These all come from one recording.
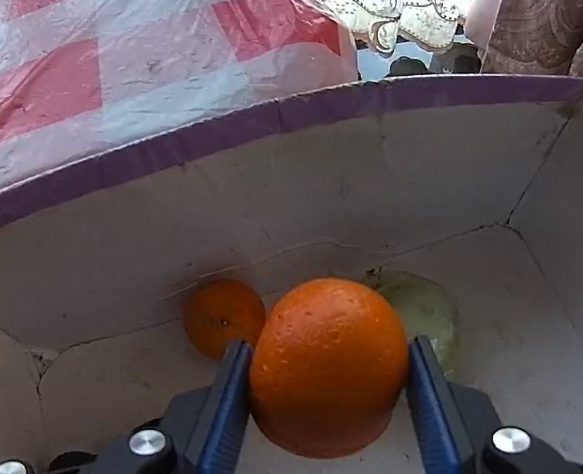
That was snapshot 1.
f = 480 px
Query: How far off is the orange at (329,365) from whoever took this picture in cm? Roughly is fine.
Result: Its depth is about 10 cm.
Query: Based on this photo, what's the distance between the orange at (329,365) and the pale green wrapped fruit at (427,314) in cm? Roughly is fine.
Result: About 12 cm apart.
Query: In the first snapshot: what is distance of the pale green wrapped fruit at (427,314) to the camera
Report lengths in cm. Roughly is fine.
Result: It's roughly 20 cm from the lens.
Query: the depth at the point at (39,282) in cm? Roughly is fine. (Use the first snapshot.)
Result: Approximately 18 cm.
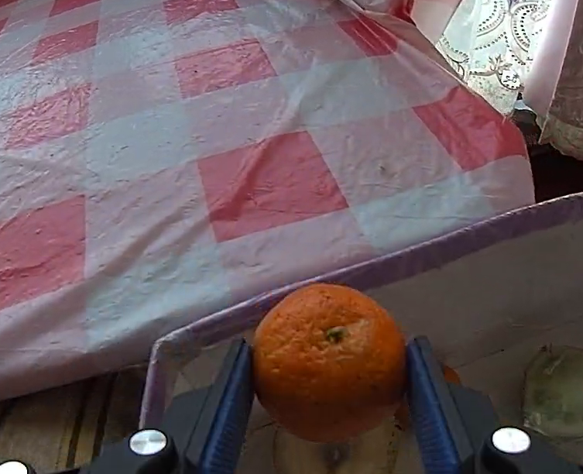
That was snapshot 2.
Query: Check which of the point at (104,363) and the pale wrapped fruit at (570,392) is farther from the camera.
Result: The farther one is the pale wrapped fruit at (570,392).
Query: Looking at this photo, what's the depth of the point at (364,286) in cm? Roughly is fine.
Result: 18 cm.
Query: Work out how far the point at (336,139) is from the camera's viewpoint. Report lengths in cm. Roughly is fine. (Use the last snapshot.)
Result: Somewhere near 22 cm.
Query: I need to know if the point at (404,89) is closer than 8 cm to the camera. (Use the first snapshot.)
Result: Nope
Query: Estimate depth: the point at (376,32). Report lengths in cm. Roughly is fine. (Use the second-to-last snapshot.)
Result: About 102 cm from the camera.
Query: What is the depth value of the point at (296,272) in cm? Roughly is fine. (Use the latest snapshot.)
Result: I'd say 18 cm.
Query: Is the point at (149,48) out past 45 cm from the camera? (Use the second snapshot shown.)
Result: Nope
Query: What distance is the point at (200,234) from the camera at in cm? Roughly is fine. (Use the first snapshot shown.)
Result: Looks like 20 cm.
